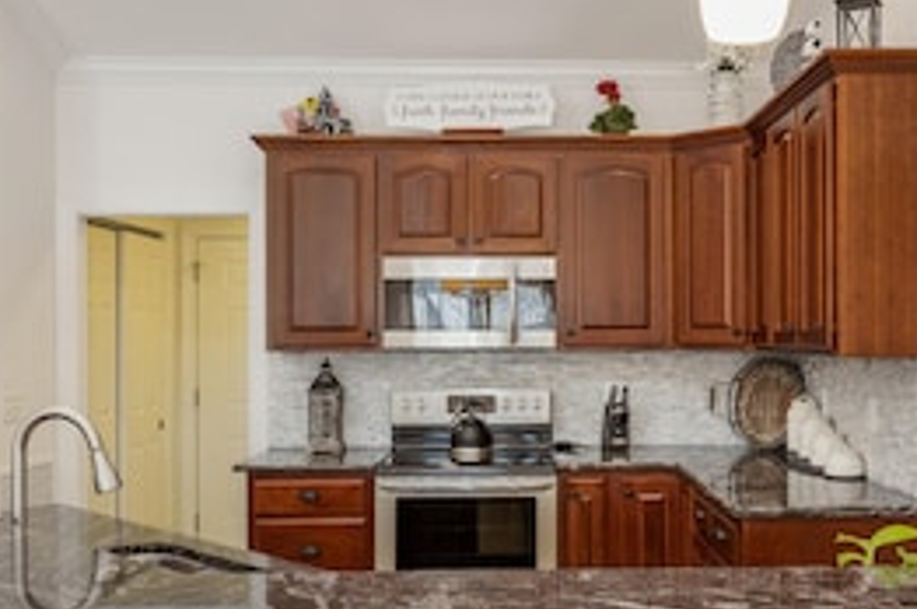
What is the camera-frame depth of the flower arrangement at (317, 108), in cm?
457.8
